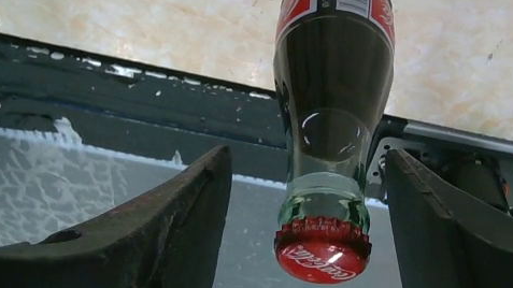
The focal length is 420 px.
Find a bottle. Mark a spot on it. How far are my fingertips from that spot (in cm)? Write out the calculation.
Where the fingertips would meet: pixel (309, 153), depth ~ 14.9 cm
Bottle: pixel (336, 28), depth ~ 17.4 cm
Ahead = object depth - fingertip depth = 17.4 - 14.9 = 2.5 cm
Right of the fingertips ~ 1.0 cm
Down from the fingertips ~ -4.8 cm
Distance = sqrt(ahead**2 + right**2 + down**2) = sqrt(2.5**2 + 1.0**2 + (-4.8)**2) = 5.5 cm
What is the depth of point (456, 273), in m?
0.075
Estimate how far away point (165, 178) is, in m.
0.480
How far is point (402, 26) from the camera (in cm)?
34.3
